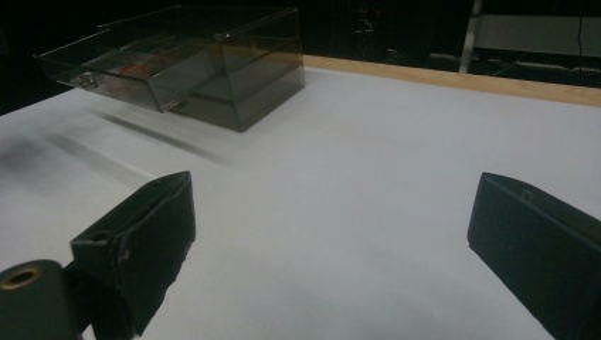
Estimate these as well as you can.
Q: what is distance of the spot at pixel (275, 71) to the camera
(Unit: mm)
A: I'd estimate 365 mm.
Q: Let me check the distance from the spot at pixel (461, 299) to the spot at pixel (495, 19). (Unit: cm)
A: I'd say 161.8 cm.
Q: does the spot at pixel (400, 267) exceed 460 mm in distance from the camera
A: No.
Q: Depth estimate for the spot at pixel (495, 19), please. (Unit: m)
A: The camera is 1.373 m from the spot at pixel (495, 19).
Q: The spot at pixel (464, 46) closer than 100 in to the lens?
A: Yes.
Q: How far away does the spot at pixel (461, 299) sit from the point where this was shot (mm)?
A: Around 176 mm.
